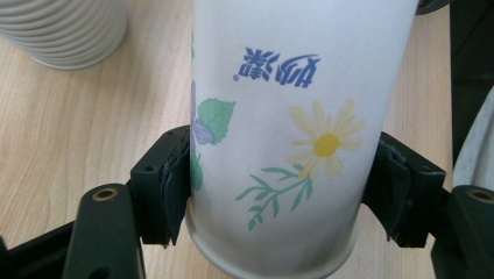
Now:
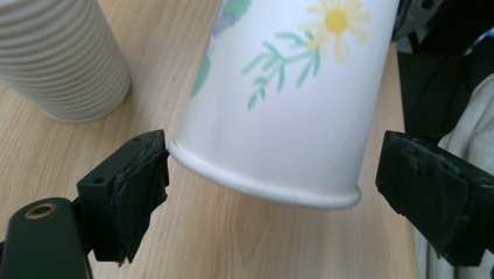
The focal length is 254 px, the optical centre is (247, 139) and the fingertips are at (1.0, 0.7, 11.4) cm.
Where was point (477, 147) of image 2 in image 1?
out of view
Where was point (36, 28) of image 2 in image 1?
out of view
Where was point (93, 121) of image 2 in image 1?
[89, 67]
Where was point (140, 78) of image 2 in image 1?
[138, 15]
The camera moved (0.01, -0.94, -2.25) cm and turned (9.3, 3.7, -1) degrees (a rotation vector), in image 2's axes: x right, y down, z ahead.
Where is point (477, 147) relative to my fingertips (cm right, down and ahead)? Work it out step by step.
In image 1: out of view, so can't triangulate
Estimated depth ≈ 18.7 cm
Right of the camera ≈ 17.1 cm
Down from the camera ≈ 0.5 cm
From the fingertips = (right, down, depth) − fingertips = (17.1, 0.5, 18.7) − (1.0, 0.7, 11.4) = (16.1, -0.2, 7.3) cm
Between the fingers? no
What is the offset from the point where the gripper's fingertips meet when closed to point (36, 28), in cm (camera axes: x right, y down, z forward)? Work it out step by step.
In image 1: out of view, so can't triangulate
Estimated depth ≈ 11.5 cm
Right of the camera = (x − centre x) × depth ÷ focal length = (36 − 247) × 11.5 ÷ 254 = -9.6 cm
Down from the camera = (y − centre y) × depth ÷ focal length = (28 − 139) × 11.5 ÷ 254 = -5.0 cm
From the fingertips = (right, down, depth) − fingertips = (-9.6, -5.0, 11.5) − (1.0, 0.7, 11.4) = (-10.6, -5.7, 0.1) cm
Between the fingers? no
